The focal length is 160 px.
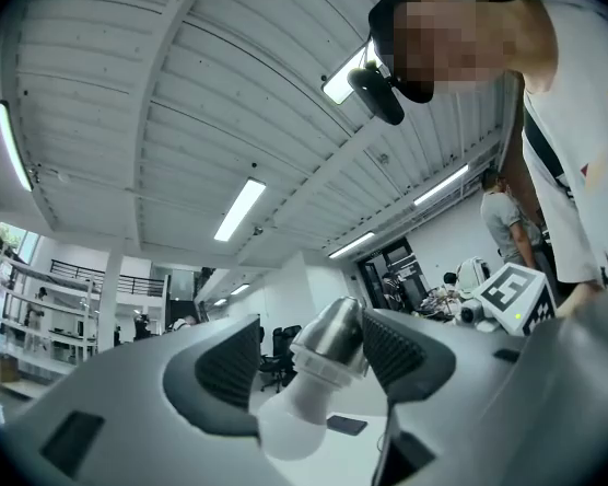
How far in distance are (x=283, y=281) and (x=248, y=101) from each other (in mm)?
3954

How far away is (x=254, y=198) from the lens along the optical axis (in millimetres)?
1734

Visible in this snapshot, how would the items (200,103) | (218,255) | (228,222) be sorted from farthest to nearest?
(218,255) → (228,222) → (200,103)

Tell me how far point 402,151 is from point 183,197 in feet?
10.656

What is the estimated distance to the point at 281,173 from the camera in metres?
2.036

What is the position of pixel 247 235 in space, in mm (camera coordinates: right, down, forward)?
(-1103, -132, 3151)

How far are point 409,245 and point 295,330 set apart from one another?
4242 millimetres

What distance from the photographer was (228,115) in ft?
4.064

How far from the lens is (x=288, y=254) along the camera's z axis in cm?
436.7

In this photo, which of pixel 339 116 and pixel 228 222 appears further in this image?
pixel 228 222

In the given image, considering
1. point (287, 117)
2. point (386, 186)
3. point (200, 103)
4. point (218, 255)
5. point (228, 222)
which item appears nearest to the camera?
point (200, 103)

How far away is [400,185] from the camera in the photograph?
2.777 metres

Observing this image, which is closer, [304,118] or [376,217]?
[304,118]

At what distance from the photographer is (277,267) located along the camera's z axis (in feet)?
14.733

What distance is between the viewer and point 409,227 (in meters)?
4.264

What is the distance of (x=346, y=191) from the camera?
2.639m

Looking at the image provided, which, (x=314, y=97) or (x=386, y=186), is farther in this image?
(x=386, y=186)

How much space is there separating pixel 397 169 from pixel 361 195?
784mm

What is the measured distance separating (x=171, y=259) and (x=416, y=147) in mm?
4751

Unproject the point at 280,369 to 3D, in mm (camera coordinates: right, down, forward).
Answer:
(-409, 2121, 2416)

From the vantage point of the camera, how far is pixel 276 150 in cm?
172.0

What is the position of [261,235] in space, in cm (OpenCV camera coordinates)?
(-77.2, -12.6, 297.9)

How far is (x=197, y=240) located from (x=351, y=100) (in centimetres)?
329.0
